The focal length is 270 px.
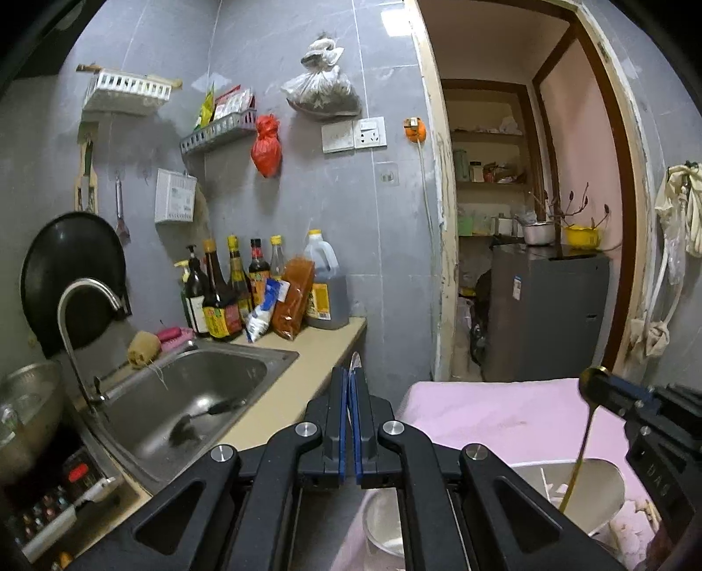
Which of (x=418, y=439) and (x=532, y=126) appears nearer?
(x=418, y=439)

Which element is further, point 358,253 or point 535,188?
point 535,188

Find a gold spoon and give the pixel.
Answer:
(583,444)

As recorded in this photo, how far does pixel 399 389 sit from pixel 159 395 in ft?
2.240

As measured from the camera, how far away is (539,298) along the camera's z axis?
0.909 metres

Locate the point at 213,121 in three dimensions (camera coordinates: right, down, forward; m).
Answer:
(-0.389, -0.537, 0.582)

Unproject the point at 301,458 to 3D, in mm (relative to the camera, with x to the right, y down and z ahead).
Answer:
(-13, 44, 69)

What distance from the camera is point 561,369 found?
3.165 ft

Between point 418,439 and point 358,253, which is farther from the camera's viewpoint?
point 358,253

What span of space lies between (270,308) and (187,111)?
0.766 m

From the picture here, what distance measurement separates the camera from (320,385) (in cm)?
46.1

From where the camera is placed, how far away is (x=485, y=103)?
141.5cm

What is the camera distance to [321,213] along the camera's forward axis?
2.316 feet

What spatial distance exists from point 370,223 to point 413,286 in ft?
0.653

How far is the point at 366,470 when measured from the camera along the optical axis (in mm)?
65

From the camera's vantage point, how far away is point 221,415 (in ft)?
1.282

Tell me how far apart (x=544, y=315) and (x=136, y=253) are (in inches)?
57.85

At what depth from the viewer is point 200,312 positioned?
2.154 feet
